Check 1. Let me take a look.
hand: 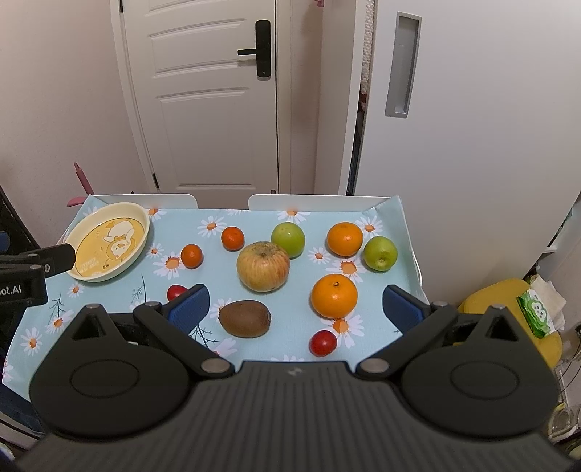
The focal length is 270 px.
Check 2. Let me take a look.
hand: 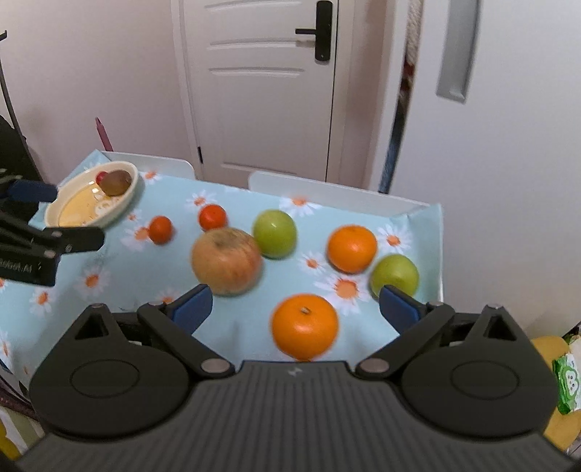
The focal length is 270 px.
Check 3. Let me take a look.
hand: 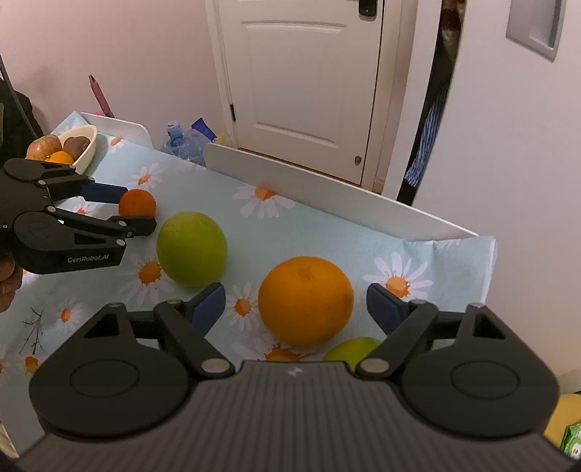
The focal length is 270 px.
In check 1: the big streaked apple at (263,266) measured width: 7.3 centimeters
